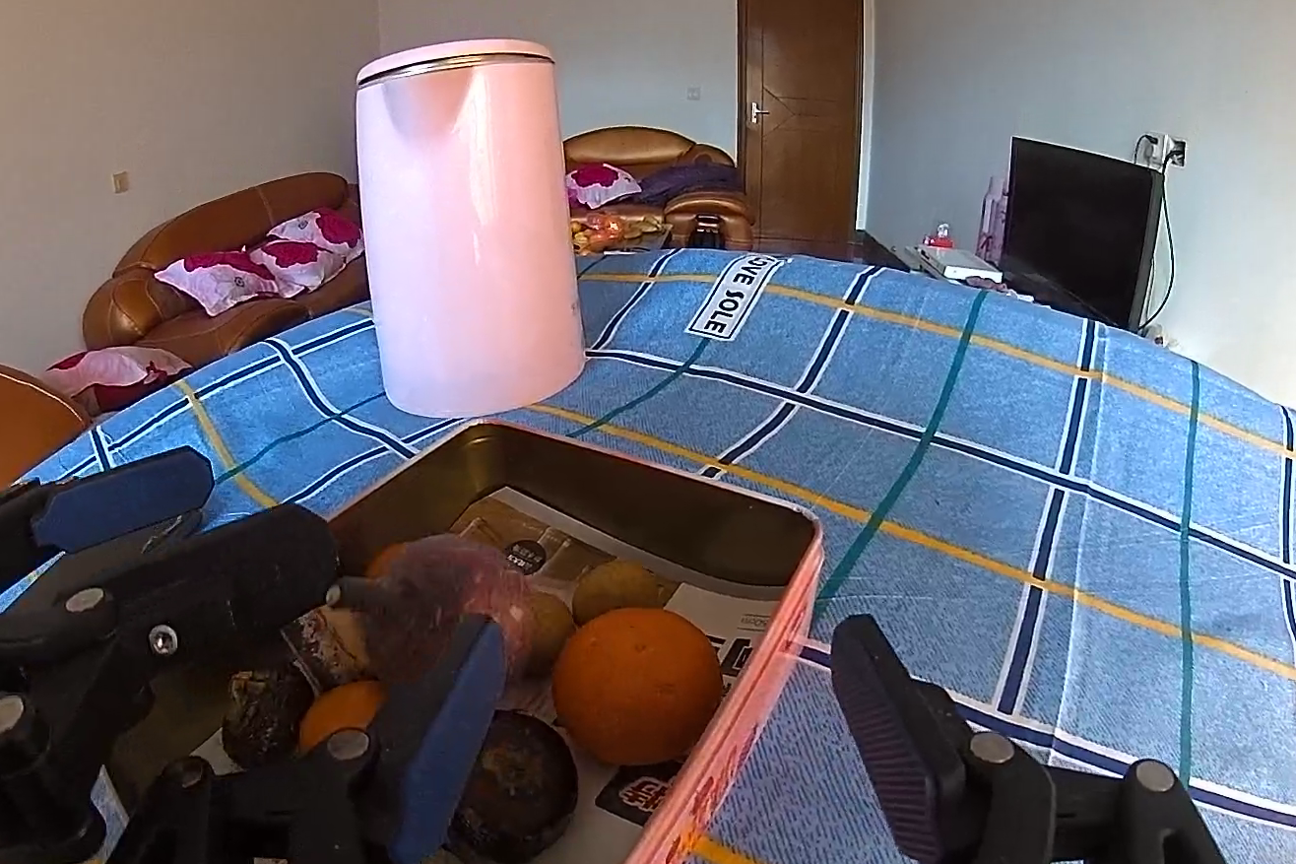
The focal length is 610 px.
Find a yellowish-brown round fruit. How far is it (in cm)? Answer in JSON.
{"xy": [617, 591], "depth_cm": 19.1}
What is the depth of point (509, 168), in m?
0.29
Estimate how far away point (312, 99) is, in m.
2.77
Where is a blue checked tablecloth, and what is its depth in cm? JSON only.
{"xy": [1100, 557], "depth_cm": 22.4}
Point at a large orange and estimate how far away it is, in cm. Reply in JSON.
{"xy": [636, 685], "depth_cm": 14.7}
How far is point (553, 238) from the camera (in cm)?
33.4
